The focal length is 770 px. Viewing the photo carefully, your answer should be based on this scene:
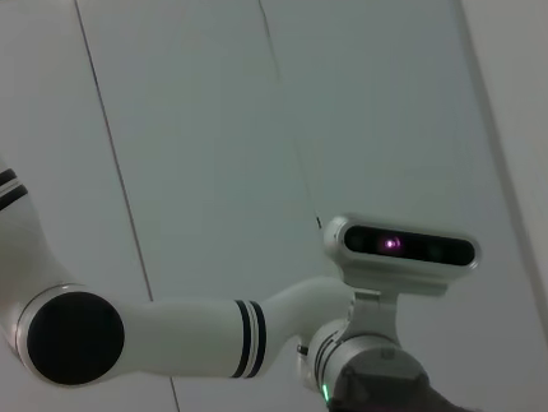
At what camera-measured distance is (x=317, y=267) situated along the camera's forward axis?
5.053 ft

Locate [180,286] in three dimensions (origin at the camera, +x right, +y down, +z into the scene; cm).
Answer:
(-19.2, 16.4, 158.3)

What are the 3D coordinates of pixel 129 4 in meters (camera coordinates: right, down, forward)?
(-0.299, -0.418, 1.612)

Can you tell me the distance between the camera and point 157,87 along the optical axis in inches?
62.96

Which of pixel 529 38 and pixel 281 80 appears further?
pixel 281 80

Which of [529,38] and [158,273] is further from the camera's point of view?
[158,273]

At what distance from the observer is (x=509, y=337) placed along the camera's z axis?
147.6 cm

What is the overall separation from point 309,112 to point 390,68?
0.184m

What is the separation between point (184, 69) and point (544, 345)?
0.895m

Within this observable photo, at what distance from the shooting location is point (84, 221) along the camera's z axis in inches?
63.66

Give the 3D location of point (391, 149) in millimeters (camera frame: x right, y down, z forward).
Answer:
(234, -111, 1522)

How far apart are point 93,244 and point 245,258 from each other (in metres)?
0.321

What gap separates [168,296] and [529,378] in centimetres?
72.6

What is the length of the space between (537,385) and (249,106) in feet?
2.561

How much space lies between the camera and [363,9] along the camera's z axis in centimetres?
153.8

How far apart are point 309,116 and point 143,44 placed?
37.8cm

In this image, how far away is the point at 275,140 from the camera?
5.115 feet

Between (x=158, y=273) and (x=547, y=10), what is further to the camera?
(x=158, y=273)

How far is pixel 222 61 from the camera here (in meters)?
1.580

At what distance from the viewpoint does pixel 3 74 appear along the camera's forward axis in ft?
5.422

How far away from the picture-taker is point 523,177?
1405 millimetres
